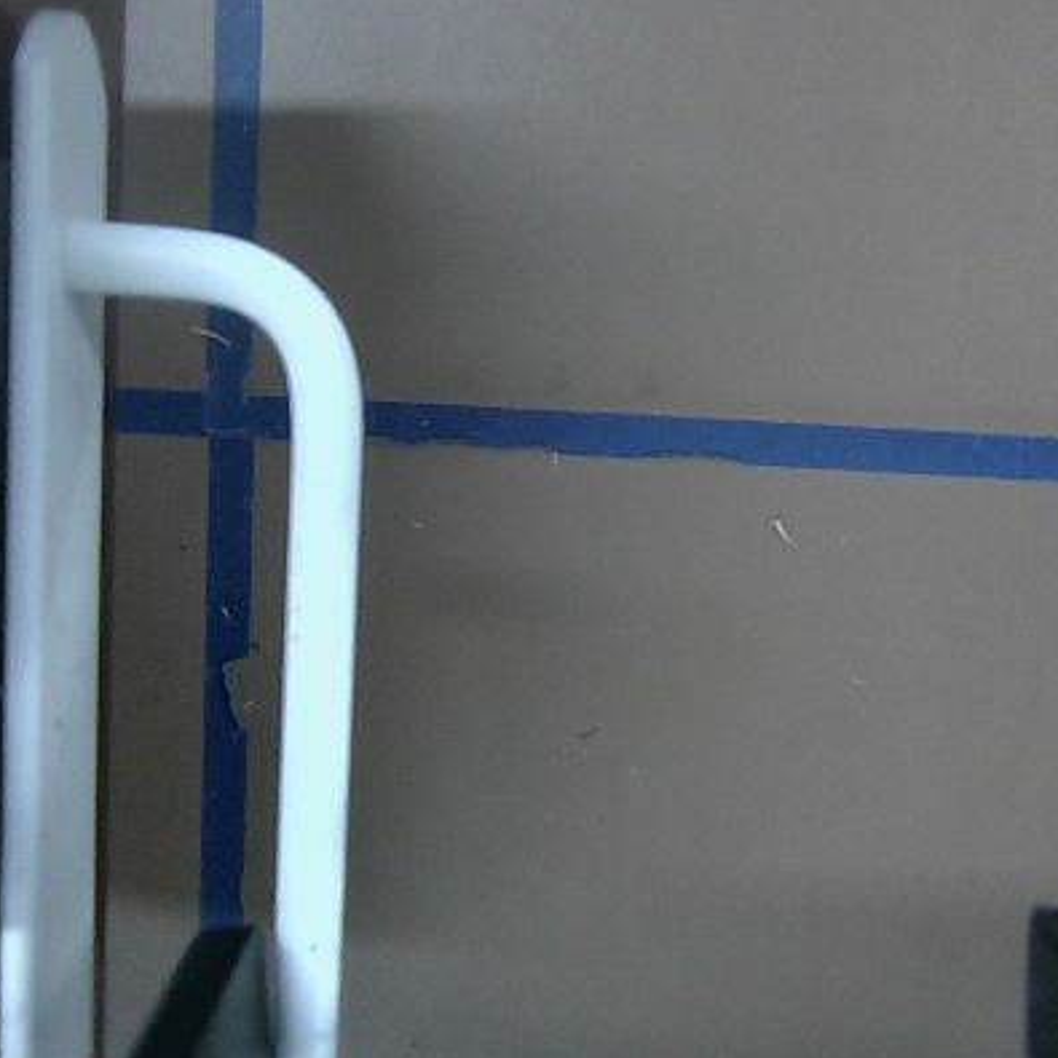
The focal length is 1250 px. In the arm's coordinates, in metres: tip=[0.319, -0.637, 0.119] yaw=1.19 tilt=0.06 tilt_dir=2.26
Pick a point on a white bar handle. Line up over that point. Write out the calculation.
White bar handle: at (76, 258)
Where the gripper would land: (594, 720)
Offset right in the image ~ -0.058 m
Offset up in the image ~ 0.085 m
Image right, in the arm's axes = (cos(yaw), sin(yaw)) = (cos(1.19), sin(1.19)) = (0.372, 0.928)
Image up, in the arm's axes = (-sin(yaw), cos(yaw)) = (-0.928, 0.372)
Move = offset right * image right + offset up * image up = -0.058 * (0.372, 0.928) + 0.085 * (-0.928, 0.372) = (-0.100, -0.022) m
New position = tip + move = (0.319, -0.637) + (-0.100, -0.022) = (0.219, -0.659) m
Distance to move = sqrt((-0.100)**2 + (-0.022)**2) = 0.102 m
Lined up before moving (within 0.02 m)? 0.102 >= 0.02, so no
